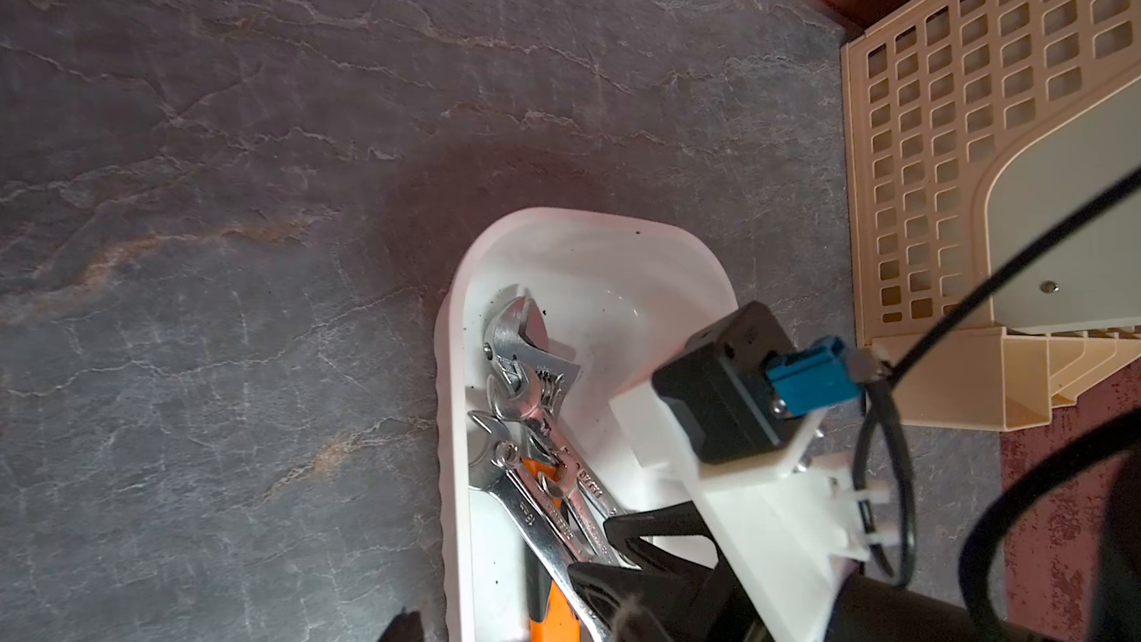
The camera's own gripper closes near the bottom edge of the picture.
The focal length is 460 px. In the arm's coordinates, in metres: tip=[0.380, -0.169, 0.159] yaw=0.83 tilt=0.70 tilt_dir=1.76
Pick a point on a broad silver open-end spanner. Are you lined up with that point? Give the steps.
Broad silver open-end spanner: pixel (496, 471)
Going straight down, the gripper lands at: (386, 504)
Gap right in the image ≈ 0.051 m
Gap up in the image ≈ 0.014 m
Image right, in the arm's axes = (cos(yaw), sin(yaw)) = (cos(0.83), sin(0.83)) = (0.675, 0.738)
Image up, in the arm's axes = (-sin(yaw), cos(yaw)) = (-0.738, 0.675)
Move = gap right * image right + gap up * image up = 0.051 * (0.675, 0.738) + 0.014 * (-0.738, 0.675) = (0.024, 0.047) m
New position = tip + move = (0.380, -0.169) + (0.024, 0.047) = (0.404, -0.122) m
Length of the move = sqrt(0.024^2 + 0.047^2) = 0.053 m
Lined up (within 0.02 m)? 0.053 >= 0.02, so no
